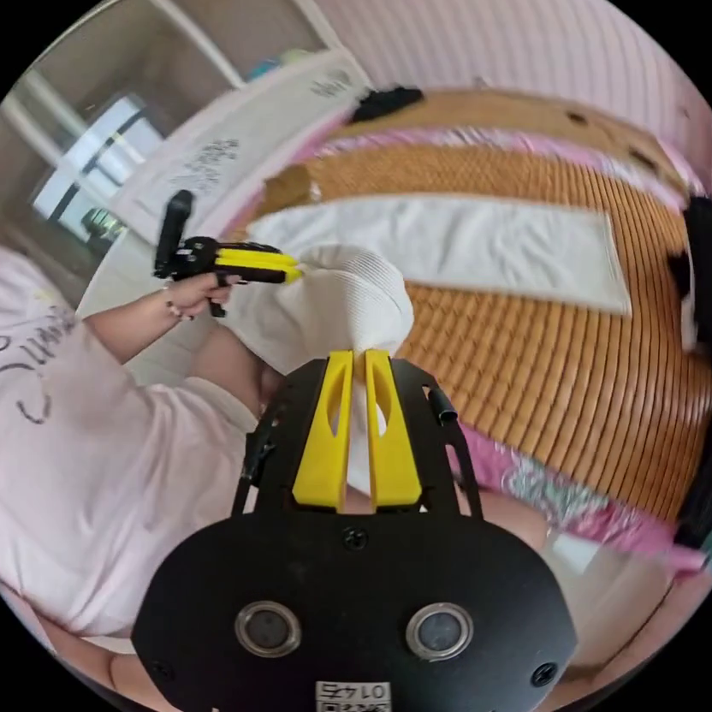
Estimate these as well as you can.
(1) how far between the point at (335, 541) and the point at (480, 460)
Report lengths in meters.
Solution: 0.378
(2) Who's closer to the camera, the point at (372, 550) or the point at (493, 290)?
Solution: point at (372, 550)
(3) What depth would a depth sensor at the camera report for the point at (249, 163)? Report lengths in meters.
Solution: 1.003
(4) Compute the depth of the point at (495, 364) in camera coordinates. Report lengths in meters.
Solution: 0.365
